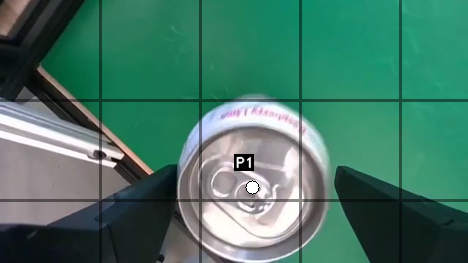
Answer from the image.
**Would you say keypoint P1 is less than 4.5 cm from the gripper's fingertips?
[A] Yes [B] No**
[A] Yes

